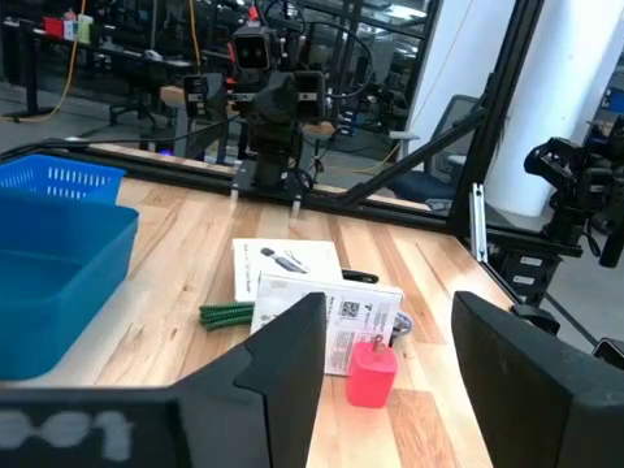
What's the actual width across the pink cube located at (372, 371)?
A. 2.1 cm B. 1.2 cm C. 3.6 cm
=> C
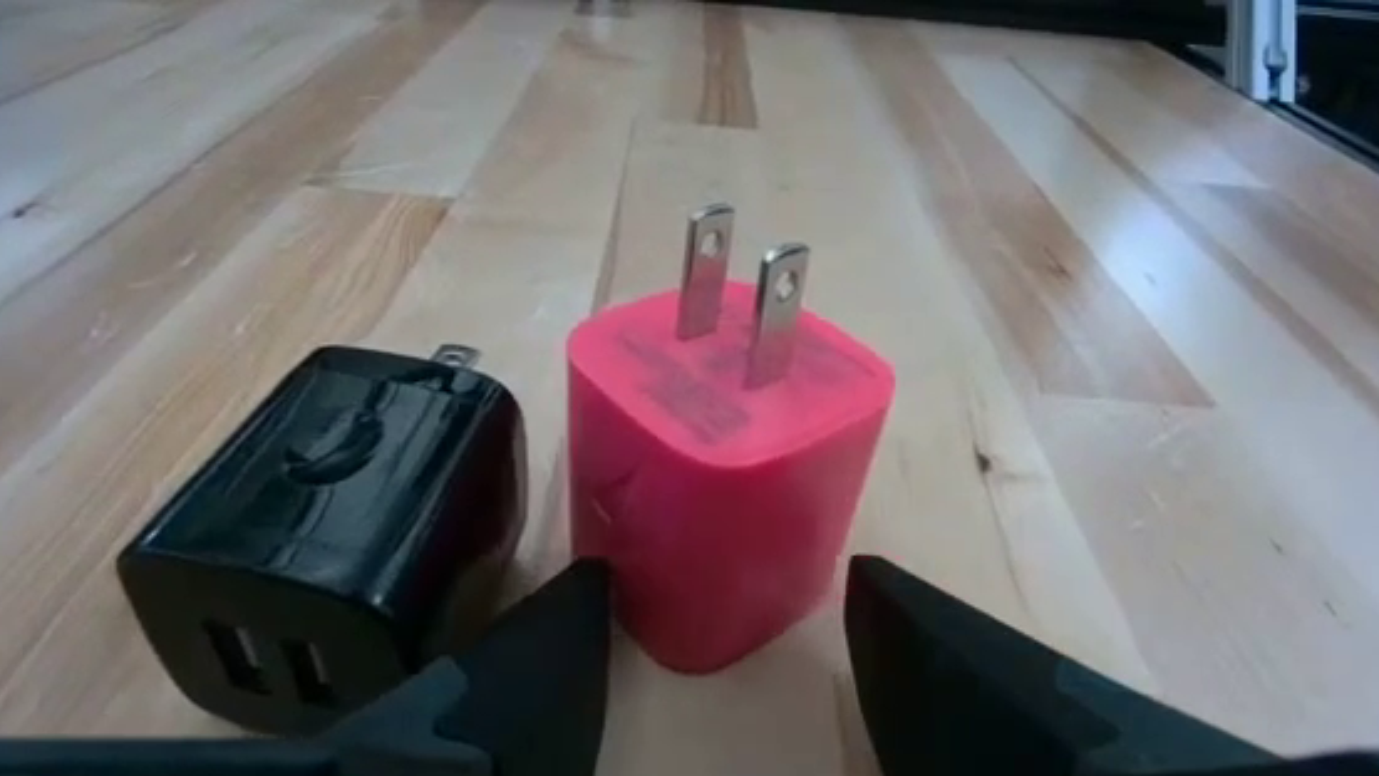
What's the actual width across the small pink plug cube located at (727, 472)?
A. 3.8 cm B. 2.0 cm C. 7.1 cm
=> A
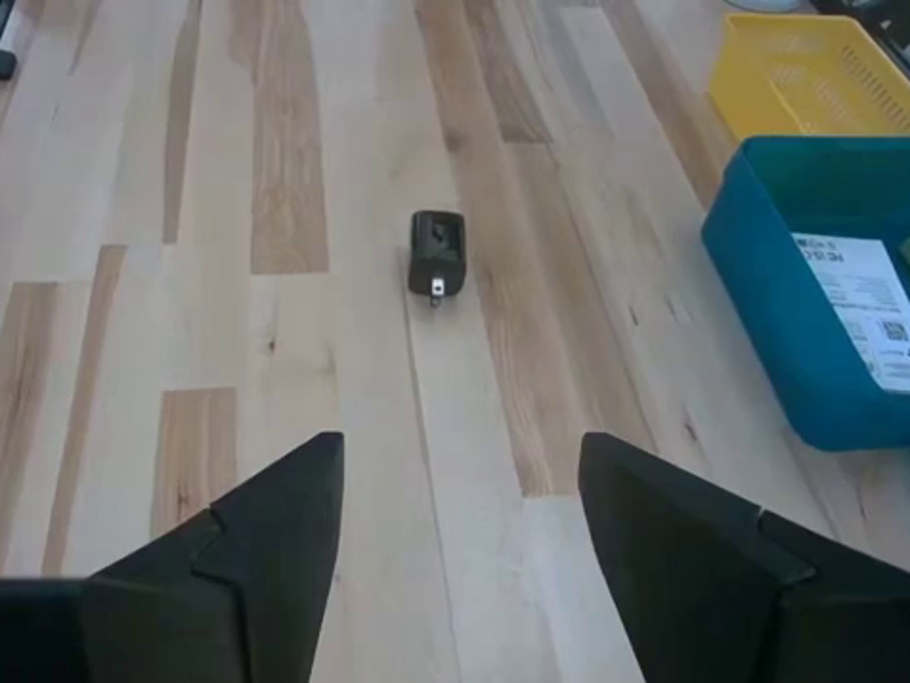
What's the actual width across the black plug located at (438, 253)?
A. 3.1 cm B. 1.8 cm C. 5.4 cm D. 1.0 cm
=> A
